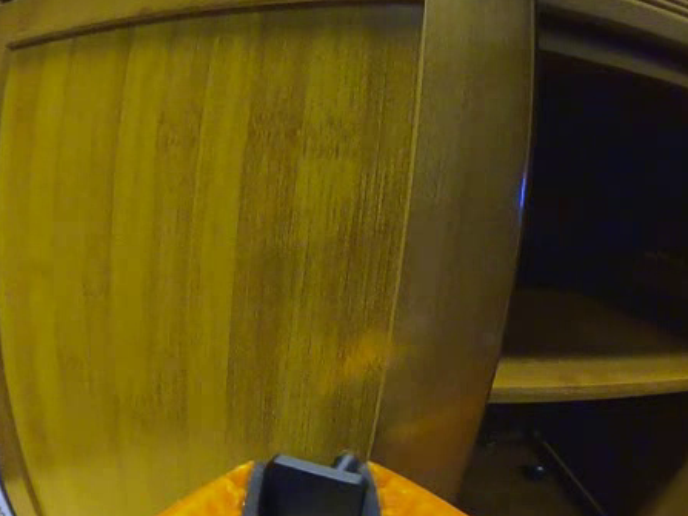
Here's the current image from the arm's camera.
Operator: For this image, determine the depth of point [336, 217]. I need it in mm.
Robot: 109 millimeters.
Operator: For this image, determine the depth of point [150, 496]. I need it in mm.
Robot: 136 millimeters.
Operator: For this image, determine the depth of point [79, 381]. I need it in mm.
Robot: 131 millimeters.
Operator: For this image, determine the depth of point [317, 231]. I need it in mm.
Robot: 111 millimeters.
Operator: For this image, determine the depth of point [473, 103]. I need it in mm.
Robot: 94 millimeters.
Operator: For this image, determine the depth of point [416, 505]. I need it in mm.
Robot: 105 millimeters.
